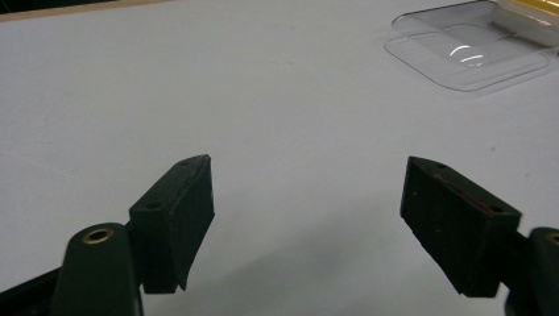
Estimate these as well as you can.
Quick check: how far is the point at [467, 55] from point [501, 70]? 40 mm
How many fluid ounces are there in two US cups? There are 16 US fluid ounces in two US cups.
Camera distance of the point at [467, 55]? 336 mm
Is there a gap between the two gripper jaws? Yes, the jaws are held well apart.
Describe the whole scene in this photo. Two dark gripper jaws reach in from the lower left and lower right, held apart with nothing between them. Below them is a mostly bare, pale surface with soft shadows. A clear plastic item sits near the upper right corner, next to something partly yellow that is cut off by the edge.
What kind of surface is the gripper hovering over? It is over a plain, flat, pale surface that looks white or light grey.
